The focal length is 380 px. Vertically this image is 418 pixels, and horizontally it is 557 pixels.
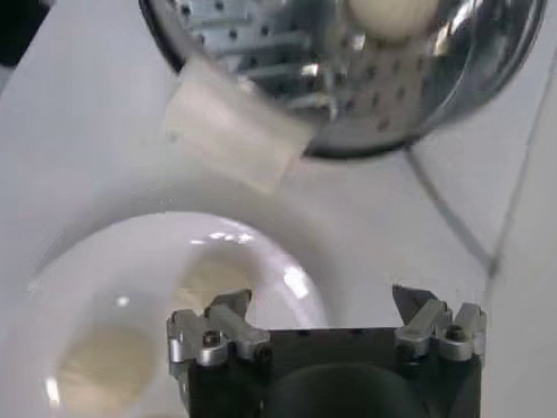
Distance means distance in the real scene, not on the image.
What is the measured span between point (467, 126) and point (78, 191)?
0.478 m

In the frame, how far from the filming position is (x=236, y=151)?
0.754 ft

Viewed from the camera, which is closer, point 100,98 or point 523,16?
point 523,16

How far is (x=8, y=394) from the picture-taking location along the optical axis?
35.8cm

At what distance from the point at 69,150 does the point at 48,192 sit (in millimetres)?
47

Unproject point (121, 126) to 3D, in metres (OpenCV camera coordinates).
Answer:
(-0.163, -0.086, 0.410)

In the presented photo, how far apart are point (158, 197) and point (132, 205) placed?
0.088ft

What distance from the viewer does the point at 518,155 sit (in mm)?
500

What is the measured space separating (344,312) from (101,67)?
378 mm

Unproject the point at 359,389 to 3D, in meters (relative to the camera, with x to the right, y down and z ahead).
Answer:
(0.027, 0.061, 0.123)

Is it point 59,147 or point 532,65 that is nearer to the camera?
point 59,147

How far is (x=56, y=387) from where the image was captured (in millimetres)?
372

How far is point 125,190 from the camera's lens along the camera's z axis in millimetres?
405

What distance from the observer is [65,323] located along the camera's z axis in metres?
0.376

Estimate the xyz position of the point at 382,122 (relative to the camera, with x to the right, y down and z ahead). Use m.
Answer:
(0.083, -0.068, 0.289)

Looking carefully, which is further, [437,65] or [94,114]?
[94,114]

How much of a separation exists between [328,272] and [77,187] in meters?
0.281

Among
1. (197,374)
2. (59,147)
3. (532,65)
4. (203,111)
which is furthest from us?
(532,65)

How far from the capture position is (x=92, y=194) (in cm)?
39.9

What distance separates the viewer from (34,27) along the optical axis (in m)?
0.864

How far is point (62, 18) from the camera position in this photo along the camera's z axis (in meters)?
0.409

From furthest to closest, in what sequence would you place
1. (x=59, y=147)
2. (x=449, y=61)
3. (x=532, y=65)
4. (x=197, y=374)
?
(x=532, y=65), (x=59, y=147), (x=449, y=61), (x=197, y=374)

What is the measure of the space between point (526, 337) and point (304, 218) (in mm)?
353
